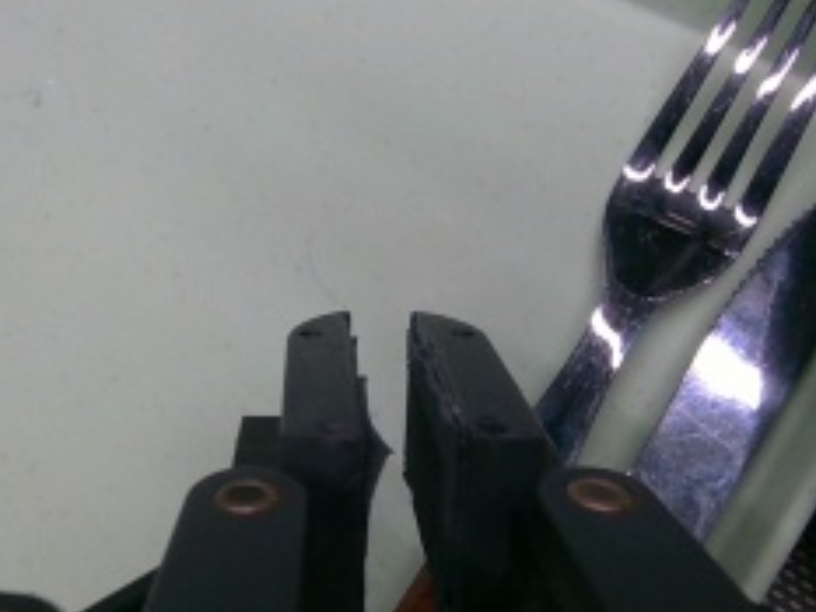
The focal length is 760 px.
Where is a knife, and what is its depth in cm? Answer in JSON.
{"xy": [758, 344], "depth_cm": 12.3}
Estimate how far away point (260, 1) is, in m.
0.168
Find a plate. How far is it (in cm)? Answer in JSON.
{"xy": [1, 155], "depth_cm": 16.9}
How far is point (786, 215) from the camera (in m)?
0.131
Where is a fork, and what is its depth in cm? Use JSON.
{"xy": [677, 229], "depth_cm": 13.3}
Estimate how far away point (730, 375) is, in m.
0.122
